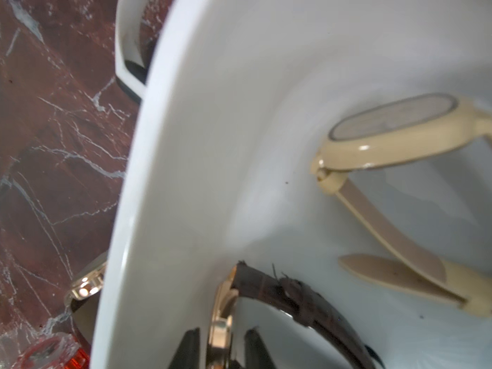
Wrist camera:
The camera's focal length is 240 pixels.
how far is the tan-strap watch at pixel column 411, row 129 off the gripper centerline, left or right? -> 0.042 m right
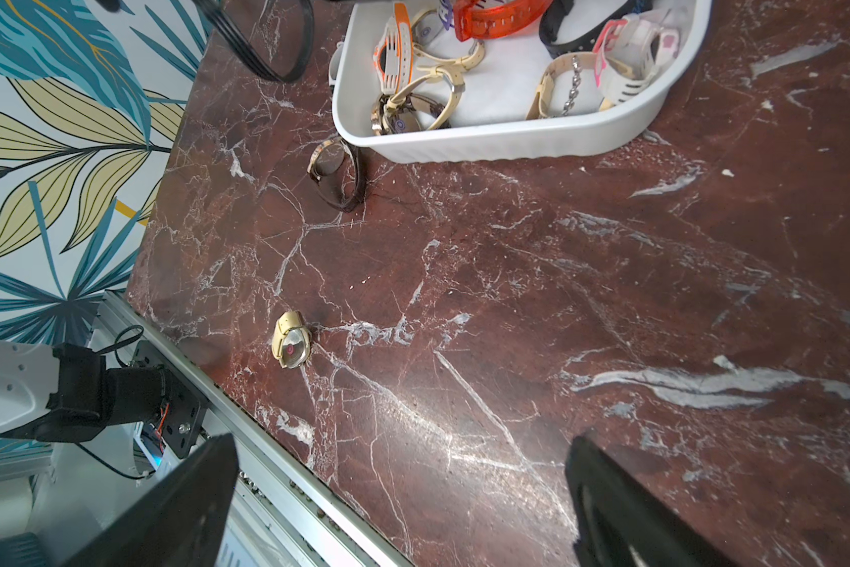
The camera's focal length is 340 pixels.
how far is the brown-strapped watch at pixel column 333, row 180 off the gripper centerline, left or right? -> 0.069 m left
